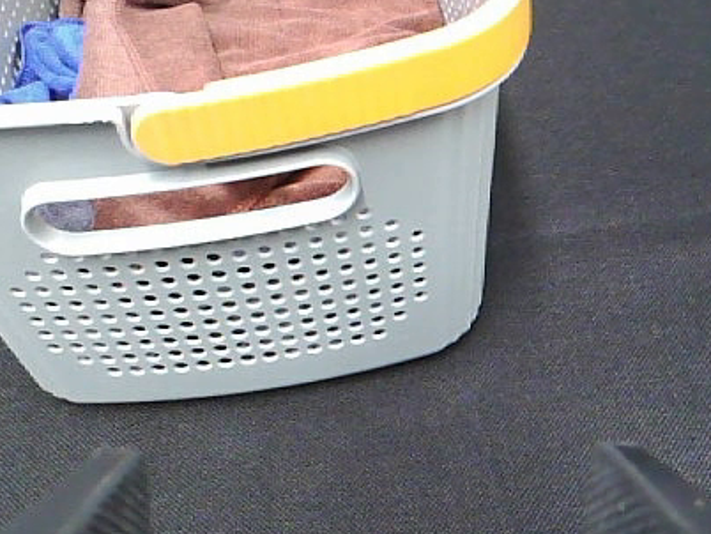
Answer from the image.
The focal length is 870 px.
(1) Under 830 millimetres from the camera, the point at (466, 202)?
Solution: Yes
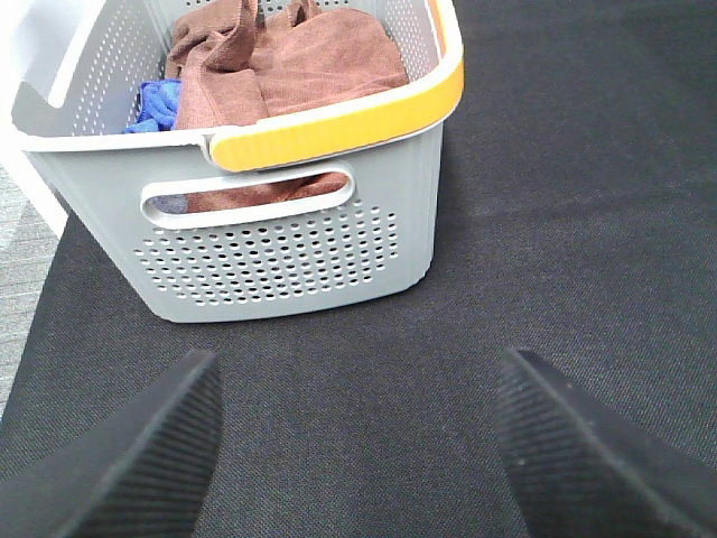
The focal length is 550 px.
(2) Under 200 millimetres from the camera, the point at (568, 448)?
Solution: Yes
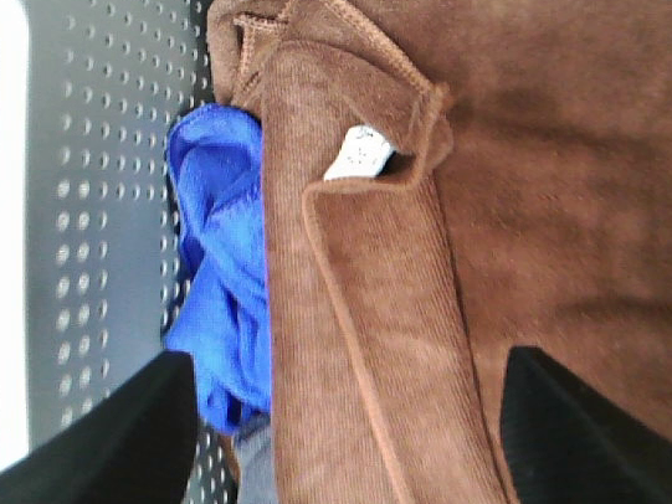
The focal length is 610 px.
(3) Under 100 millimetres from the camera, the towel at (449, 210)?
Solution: No
